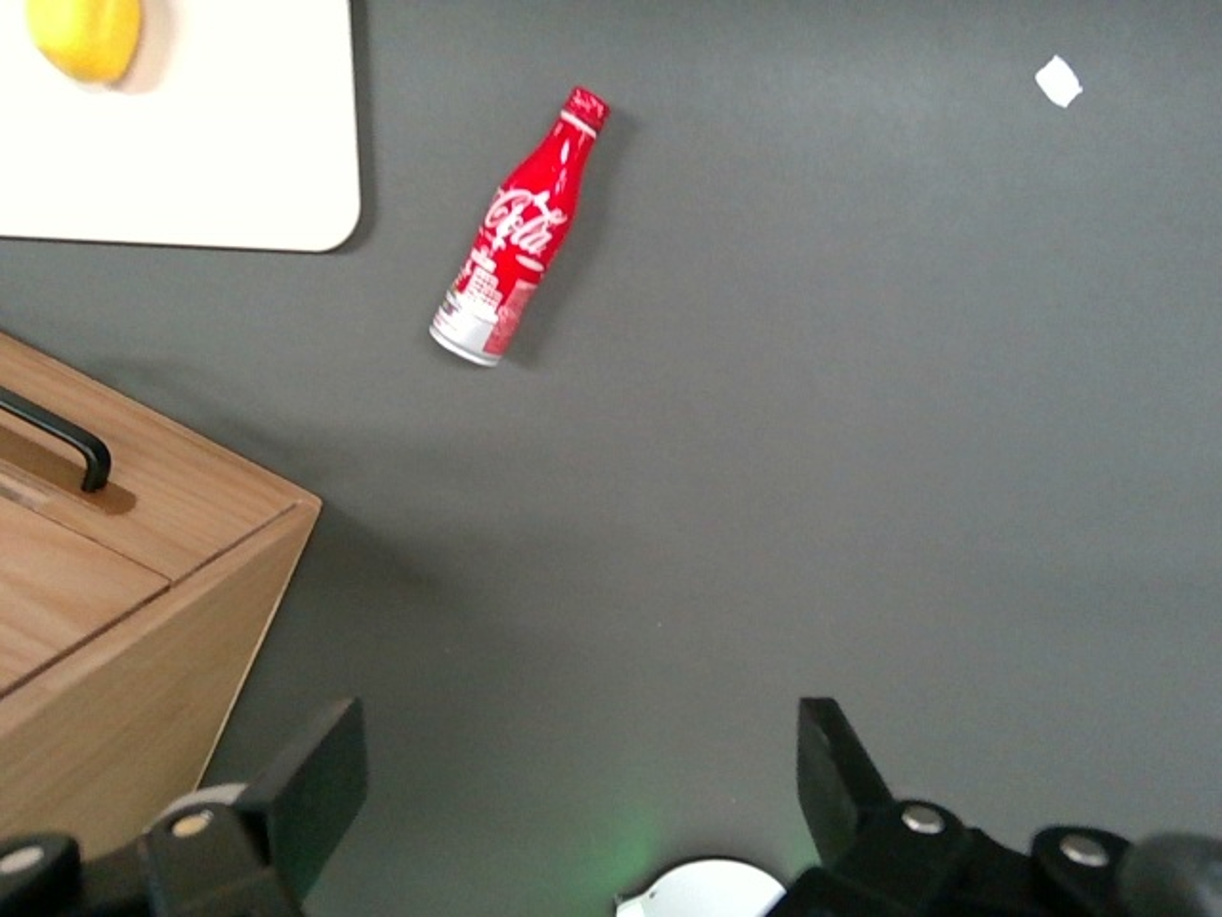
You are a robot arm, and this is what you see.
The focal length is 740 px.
What size is the coke bottle @ <527, 220> along its longest edge (meters)? Number only. Answer: 0.186
Before I do anything, I need to know how wide the coke bottle @ <527, 220> is. Give it in meters. Number only. Answer: 0.049
